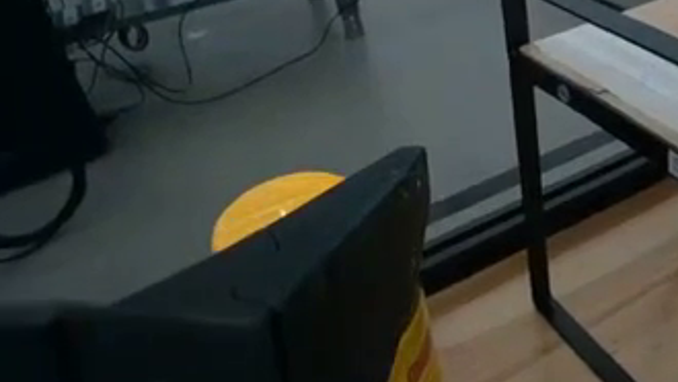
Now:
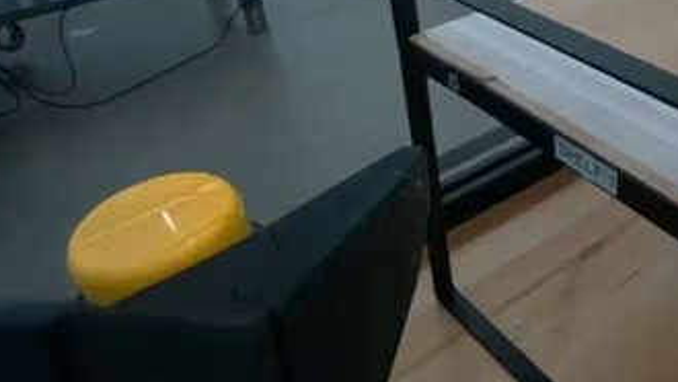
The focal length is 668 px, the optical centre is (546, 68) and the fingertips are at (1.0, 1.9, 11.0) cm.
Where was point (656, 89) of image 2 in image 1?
out of view
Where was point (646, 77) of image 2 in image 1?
out of view
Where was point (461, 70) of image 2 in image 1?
[572, 82]
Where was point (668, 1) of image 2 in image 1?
out of view
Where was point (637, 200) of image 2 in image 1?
out of view
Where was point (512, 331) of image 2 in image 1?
[610, 344]
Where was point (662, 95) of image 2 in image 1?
out of view
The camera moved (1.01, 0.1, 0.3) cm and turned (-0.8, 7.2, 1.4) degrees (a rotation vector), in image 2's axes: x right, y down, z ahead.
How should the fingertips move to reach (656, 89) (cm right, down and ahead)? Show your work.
In image 1: out of view, so can't triangulate
Estimated depth ~ 16.5 cm
Right of the camera = (x - centre x) * depth / focal length = (656 - 546) * 16.5 / 668 = 2.7 cm
Down from the camera = (y - centre y) * depth / focal length = (89 - 68) * 16.5 / 668 = 0.5 cm
Offset = (right, down, depth) - fingertips = (2.7, 0.5, 16.5) - (1.0, 1.9, 11.0) = (1.7, -1.4, 5.5) cm
Would closing now pinch that exact spot? no
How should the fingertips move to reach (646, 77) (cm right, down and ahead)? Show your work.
In image 1: out of view, so can't triangulate
Estimated depth ~ 17.0 cm
Right of the camera = (x - centre x) * depth / focal length = (646 - 546) * 17.0 / 668 = 2.5 cm
Down from the camera = (y - centre y) * depth / focal length = (77 - 68) * 17.0 / 668 = 0.2 cm
Offset = (right, down, depth) - fingertips = (2.5, 0.2, 17.0) - (1.0, 1.9, 11.0) = (1.5, -1.7, 6.0) cm
Would closing now pinch that exact spot? no
